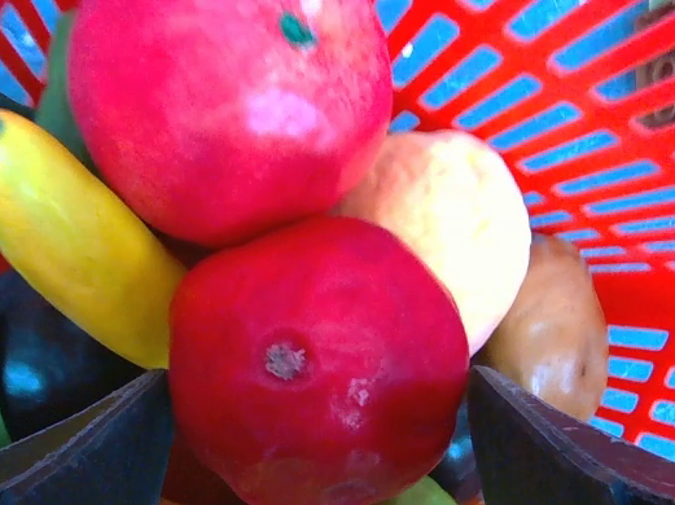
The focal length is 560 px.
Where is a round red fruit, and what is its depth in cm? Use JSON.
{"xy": [319, 363], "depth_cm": 10.9}
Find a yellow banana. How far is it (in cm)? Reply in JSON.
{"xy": [66, 233], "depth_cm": 12.0}
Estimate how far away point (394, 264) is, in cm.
12.3
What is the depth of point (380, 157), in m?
0.17
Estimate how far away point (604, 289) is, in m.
0.25
